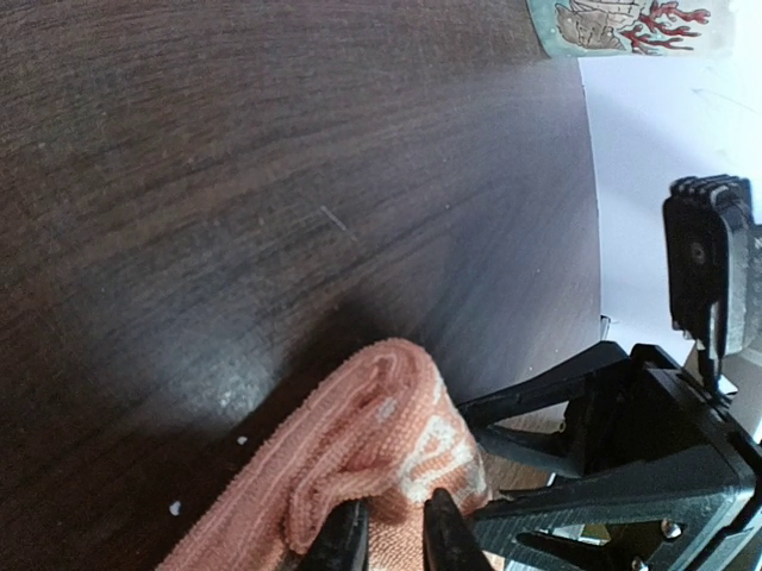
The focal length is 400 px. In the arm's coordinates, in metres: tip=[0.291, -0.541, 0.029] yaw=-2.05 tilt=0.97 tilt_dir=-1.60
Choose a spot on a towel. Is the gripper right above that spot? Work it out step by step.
Towel: at (379, 434)
Spot straight below the gripper: (395, 504)
Offset right in the image ≈ -0.008 m
Offset up in the image ≈ 0.023 m
Image right, in the arm's axes = (cos(yaw), sin(yaw)) = (cos(-2.05), sin(-2.05)) = (-0.461, -0.887)
Image up, in the arm's axes = (-sin(yaw), cos(yaw)) = (0.887, -0.461)
Move = offset right · image right + offset up · image up = -0.008 · (-0.461, -0.887) + 0.023 · (0.887, -0.461) = (0.024, -0.004) m
Goal = tip + move = (0.291, -0.541) + (0.024, -0.004) = (0.315, -0.545) m
Length of the move = √(0.024² + (-0.004)²) = 0.024 m
Lined up (within 0.02 m)? 0.024 ≥ 0.02, so no
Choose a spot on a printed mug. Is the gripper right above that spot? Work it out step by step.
Printed mug: at (575, 29)
Spot straight below the gripper: (395, 504)
Offset right in the image ≈ 0.172 m
Offset up in the image ≈ 0.222 m
Image right, in the arm's axes = (cos(yaw), sin(yaw)) = (cos(-2.05), sin(-2.05)) = (-0.461, -0.887)
Image up, in the arm's axes = (-sin(yaw), cos(yaw)) = (0.887, -0.461)
Move = offset right · image right + offset up · image up = 0.172 · (-0.461, -0.887) + 0.222 · (0.887, -0.461) = (0.118, -0.255) m
Goal = tip + move = (0.291, -0.541) + (0.118, -0.255) = (0.409, -0.796) m
Length of the move = √(0.118² + (-0.255)²) = 0.281 m
Lined up (within 0.02 m)? 0.281 ≥ 0.02, so no
